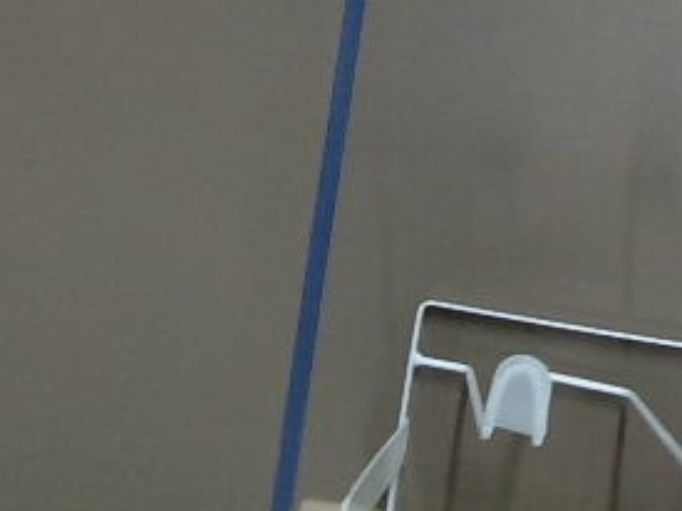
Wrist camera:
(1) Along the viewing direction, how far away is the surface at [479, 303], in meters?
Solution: 0.532 m
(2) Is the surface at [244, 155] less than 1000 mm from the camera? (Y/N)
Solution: Y
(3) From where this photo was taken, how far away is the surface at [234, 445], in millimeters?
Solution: 553 mm
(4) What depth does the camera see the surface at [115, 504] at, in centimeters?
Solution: 56.3 cm
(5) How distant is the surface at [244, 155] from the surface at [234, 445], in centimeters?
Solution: 13.5 cm
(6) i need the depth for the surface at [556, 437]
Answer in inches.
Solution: 20.6 in
